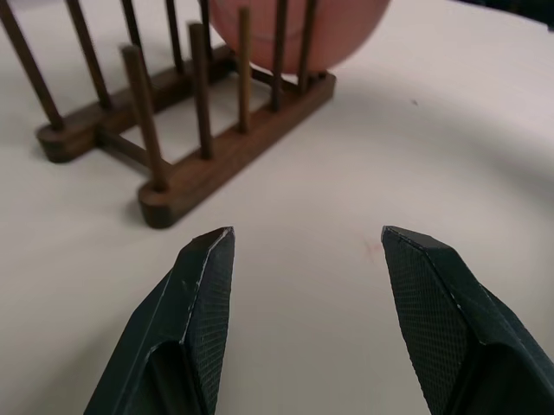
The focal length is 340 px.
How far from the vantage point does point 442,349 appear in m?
0.07

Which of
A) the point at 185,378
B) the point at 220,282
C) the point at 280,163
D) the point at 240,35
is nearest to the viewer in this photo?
the point at 185,378

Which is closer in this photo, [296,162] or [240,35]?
[240,35]

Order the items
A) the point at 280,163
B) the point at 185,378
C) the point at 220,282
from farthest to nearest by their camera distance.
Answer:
the point at 280,163
the point at 220,282
the point at 185,378

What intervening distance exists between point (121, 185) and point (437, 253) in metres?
0.20

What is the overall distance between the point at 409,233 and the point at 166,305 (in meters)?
0.06

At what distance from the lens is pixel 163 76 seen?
0.916 ft

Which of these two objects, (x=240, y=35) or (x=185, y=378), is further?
(x=240, y=35)

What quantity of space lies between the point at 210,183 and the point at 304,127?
10.6 centimetres

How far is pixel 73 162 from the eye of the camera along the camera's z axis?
0.743 ft

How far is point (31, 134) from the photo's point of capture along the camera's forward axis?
9.61 inches

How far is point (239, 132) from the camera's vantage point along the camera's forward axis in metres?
0.23

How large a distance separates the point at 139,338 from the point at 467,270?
2.60 inches

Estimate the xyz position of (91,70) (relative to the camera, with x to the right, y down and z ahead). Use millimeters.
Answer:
(-125, -94, 227)

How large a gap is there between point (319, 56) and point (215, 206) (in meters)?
0.15

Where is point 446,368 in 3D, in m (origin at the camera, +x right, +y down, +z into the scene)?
(0.034, 0.032, 0.067)

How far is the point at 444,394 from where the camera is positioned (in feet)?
0.22

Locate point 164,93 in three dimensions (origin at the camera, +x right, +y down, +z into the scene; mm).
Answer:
(-90, -92, 270)

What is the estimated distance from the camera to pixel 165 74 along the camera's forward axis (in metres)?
0.28

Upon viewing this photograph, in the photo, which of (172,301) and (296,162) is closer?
(172,301)

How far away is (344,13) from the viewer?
23.4 cm

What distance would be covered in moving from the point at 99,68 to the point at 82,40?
20 millimetres

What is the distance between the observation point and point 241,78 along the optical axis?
20.7 centimetres
